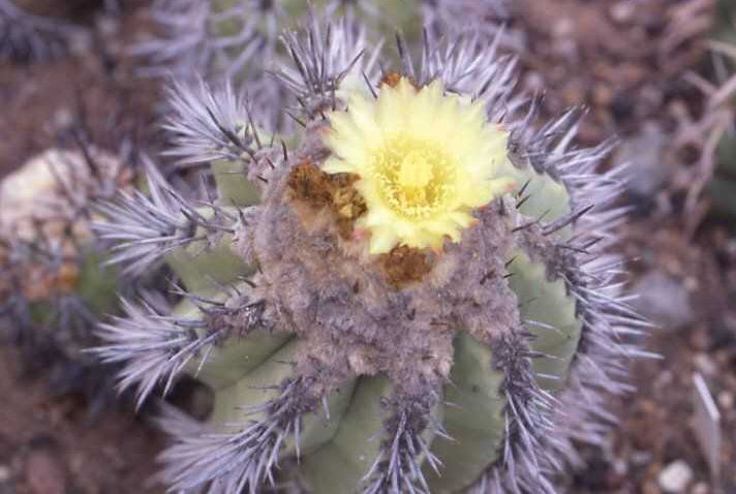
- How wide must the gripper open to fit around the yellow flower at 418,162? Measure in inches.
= 1.9
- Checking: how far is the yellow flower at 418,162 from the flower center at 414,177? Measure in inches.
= 0.2
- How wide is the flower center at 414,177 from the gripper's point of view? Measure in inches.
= 0.9
